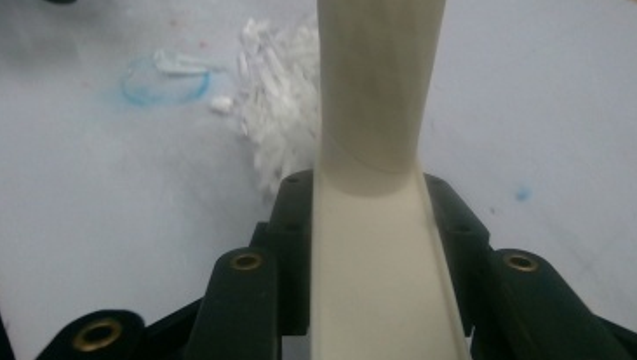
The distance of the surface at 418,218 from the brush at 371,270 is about 19mm.
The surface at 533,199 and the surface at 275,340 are 191mm apart.
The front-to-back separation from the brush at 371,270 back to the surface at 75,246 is 88mm.
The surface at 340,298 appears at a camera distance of 71mm.
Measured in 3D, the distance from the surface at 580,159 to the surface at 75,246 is 270mm.
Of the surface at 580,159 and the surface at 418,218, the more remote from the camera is the surface at 580,159.
